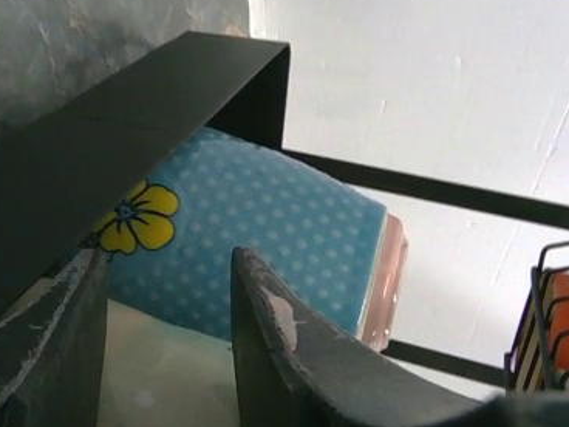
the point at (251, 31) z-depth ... 513 millimeters
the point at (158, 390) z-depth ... 136 millimeters
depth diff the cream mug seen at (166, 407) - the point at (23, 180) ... -52 millimeters
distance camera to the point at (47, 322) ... 95 millimeters
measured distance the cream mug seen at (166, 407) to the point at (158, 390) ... 4 millimeters
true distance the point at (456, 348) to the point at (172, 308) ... 742 millimeters
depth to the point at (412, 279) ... 777 millimeters
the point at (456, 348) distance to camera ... 880 millimeters
